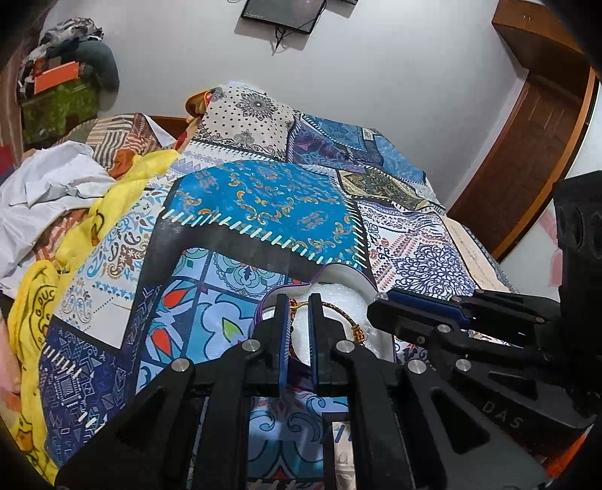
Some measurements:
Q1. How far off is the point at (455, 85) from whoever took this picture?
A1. 114.5 cm

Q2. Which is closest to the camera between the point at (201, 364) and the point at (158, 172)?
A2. the point at (201, 364)

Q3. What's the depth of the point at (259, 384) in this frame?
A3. 6.5 cm

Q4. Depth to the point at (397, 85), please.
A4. 118.2 cm

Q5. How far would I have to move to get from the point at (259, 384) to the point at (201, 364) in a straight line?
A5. 2.2 cm

